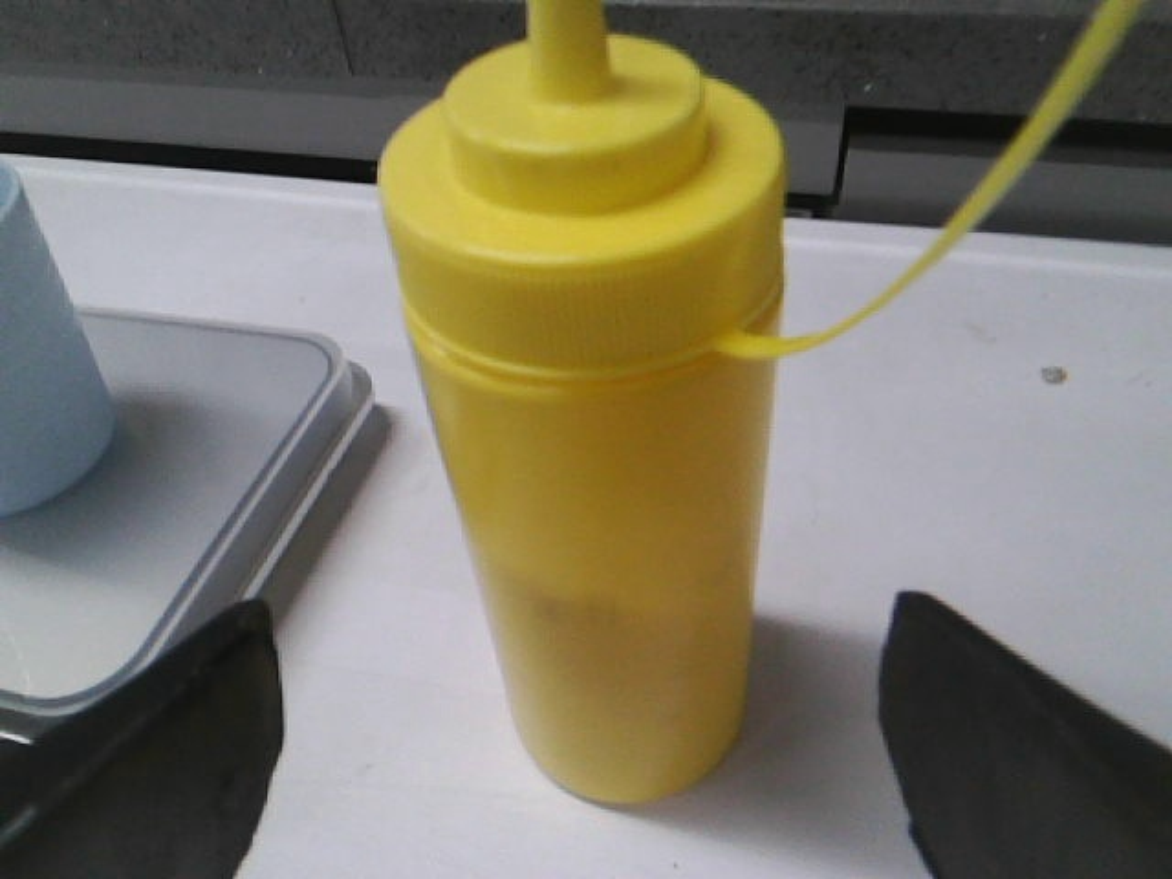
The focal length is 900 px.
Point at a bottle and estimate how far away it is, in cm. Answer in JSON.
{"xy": [583, 196], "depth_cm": 11.8}
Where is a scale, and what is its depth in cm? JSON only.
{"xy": [238, 416], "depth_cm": 28.8}
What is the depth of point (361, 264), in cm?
41.4
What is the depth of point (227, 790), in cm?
9.8
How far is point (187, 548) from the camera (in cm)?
25.2
